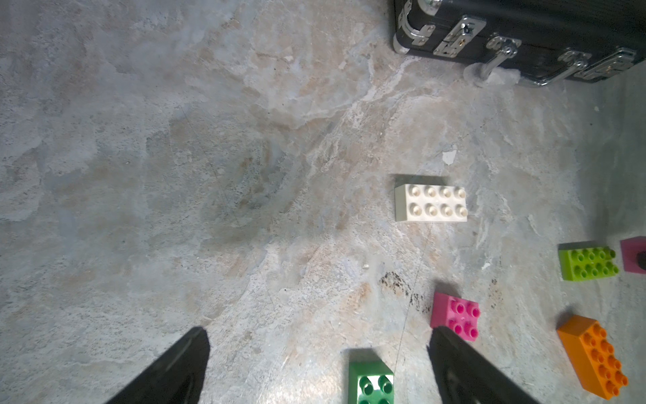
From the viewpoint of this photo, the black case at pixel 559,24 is 21.2 centimeters away.
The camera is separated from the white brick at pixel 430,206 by 20.5 centimeters.
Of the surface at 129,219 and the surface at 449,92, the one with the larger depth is the surface at 449,92.
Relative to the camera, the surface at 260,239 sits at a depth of 19.4 centimeters.
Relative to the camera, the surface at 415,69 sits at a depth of 24.9 centimeters.
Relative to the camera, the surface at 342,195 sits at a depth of 21.4 centimeters.
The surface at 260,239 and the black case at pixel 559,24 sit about 33.3 centimeters from each other.
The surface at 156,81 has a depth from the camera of 19.3 centimeters.
